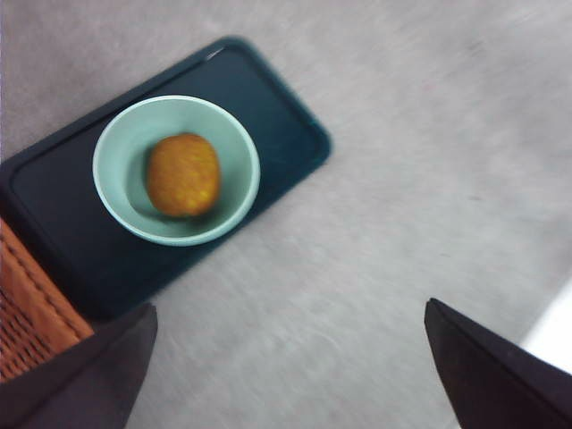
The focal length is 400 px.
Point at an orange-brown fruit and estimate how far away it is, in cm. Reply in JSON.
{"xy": [183, 174], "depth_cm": 32.5}
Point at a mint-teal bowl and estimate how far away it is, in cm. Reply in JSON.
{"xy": [237, 147], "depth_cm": 34.4}
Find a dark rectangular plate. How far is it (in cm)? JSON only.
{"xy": [278, 125], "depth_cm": 40.7}
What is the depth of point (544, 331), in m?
0.408
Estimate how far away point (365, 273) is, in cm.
38.2
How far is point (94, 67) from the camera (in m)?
0.387
